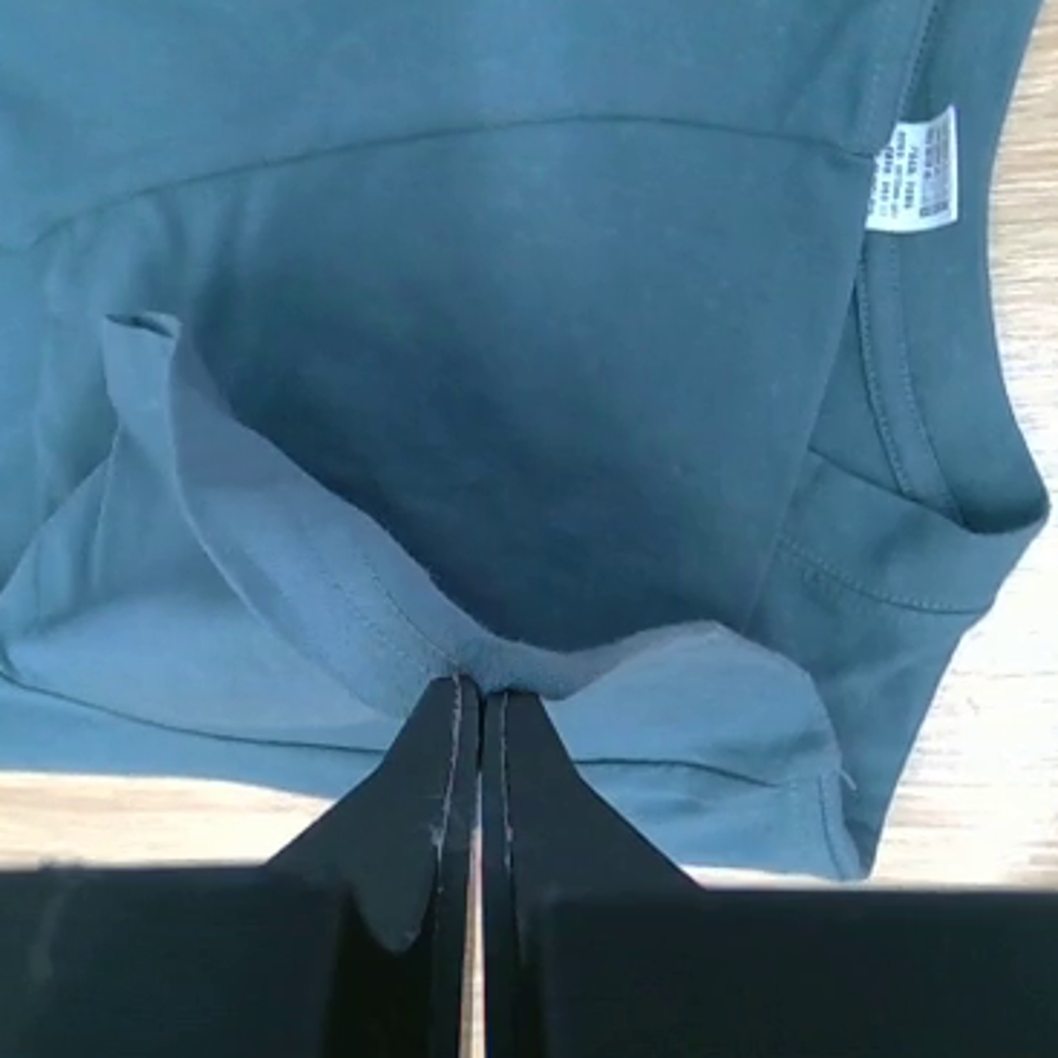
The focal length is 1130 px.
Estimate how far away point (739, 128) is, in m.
0.272
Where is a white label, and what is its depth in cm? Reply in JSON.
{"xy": [918, 165], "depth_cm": 26.4}
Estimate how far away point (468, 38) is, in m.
0.278
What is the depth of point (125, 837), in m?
0.359
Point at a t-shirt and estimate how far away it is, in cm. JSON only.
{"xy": [258, 468], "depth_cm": 22.5}
